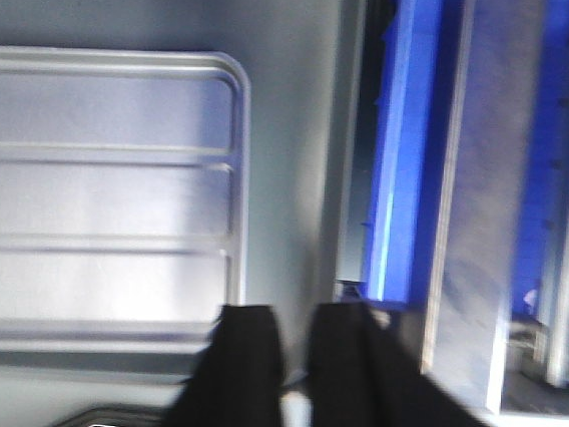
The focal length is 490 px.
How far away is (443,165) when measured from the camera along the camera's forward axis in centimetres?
19.7

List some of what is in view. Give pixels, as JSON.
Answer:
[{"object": "rack", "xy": [405, 139]}]

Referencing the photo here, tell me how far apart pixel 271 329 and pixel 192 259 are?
5.45 inches

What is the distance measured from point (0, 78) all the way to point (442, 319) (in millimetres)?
222

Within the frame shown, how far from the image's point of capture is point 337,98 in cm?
23.9

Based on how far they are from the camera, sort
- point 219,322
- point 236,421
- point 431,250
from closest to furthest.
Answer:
point 236,421 → point 219,322 → point 431,250

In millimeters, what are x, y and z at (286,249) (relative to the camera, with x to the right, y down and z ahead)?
(1, 16, 228)

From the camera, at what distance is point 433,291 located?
195mm

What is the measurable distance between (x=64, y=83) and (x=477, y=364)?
225 mm

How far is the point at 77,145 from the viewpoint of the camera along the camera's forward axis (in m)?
0.23

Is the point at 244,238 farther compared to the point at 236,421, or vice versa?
the point at 244,238

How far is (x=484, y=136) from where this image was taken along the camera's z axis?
21.0cm

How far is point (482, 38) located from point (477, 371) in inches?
5.72

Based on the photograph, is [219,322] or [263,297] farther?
[263,297]

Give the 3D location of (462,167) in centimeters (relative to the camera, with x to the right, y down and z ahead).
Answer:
(7.4, -1.9, 20.3)

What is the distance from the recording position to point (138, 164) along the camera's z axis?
233 millimetres

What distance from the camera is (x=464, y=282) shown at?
20.8cm

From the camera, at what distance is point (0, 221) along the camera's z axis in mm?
228
